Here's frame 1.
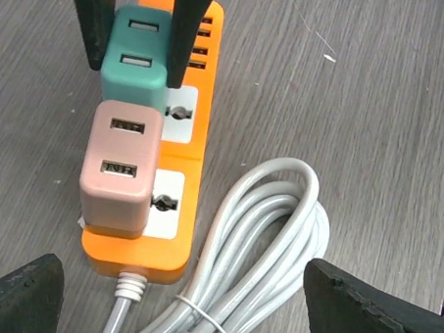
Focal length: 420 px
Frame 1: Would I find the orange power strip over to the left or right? left
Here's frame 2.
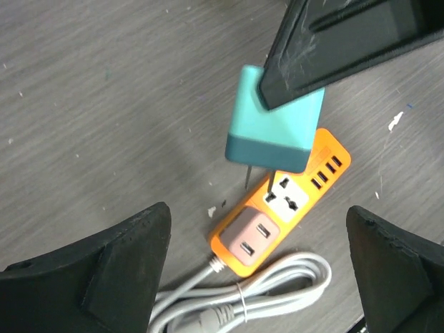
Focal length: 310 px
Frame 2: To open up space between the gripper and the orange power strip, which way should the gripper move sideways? left
